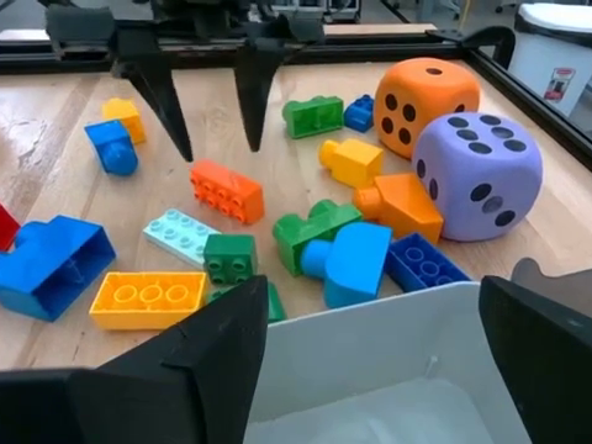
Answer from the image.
**Which way along the left-right axis of the frame is the orange die from the hand?
Options: right | left**
right

**The orange die stays put while the grey bin at <374, 371> is moved to it. Is that move closer to the camera or farther from the camera?
Options: closer | farther**
farther

**Judging by the image, which way, down or up, should the orange die go to reach the grey bin at <374, 371>?
Options: down | up**
down

